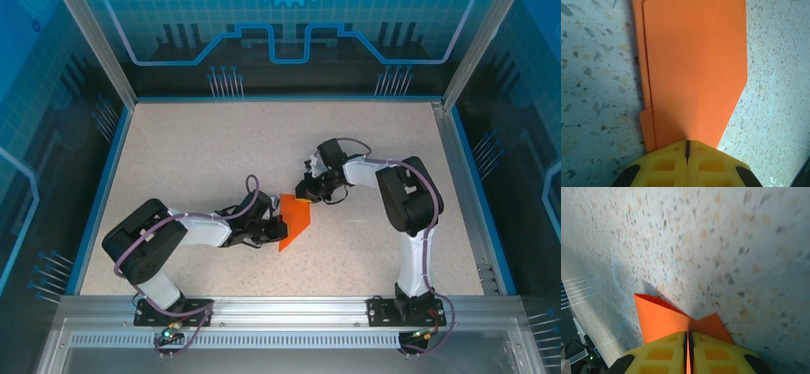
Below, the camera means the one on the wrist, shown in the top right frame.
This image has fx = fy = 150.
Q1. Say the move that gets the fingers lined up with the paper @ 693,66. Report lengths in centimetres. Answer in a sentence.
A1. The move is 0.3 cm to the right and 4.6 cm up.

Q2. How far in front of the tool tip does the paper @ 693,66 sit along the approach axis, ignoring sideways offset in centimetres? Tell me briefly.
A2. It's 1.9 cm.

